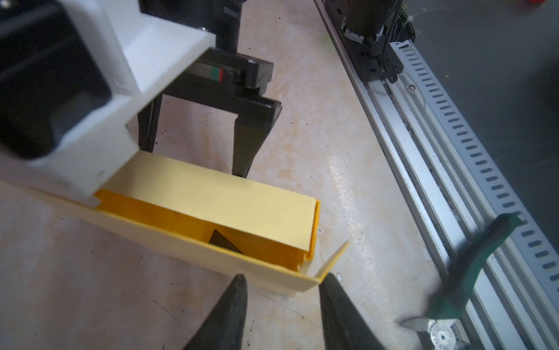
If you stretched a string from the point at (188, 320) straight to the point at (371, 146), how long would it be, in cm? No need to be exact.
Answer:
29 centimetres
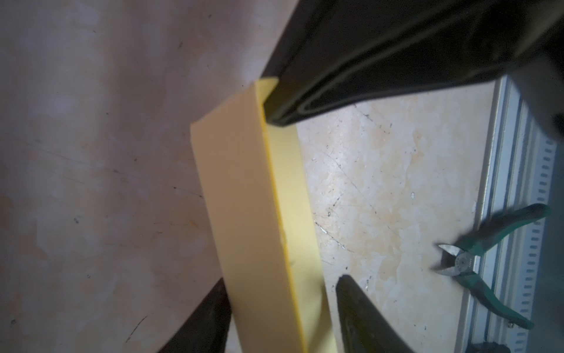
If you stretched a string from the point at (355, 163) straight to the point at (325, 313), how long would it be, in cm? No need to be exact.
Answer:
15 centimetres
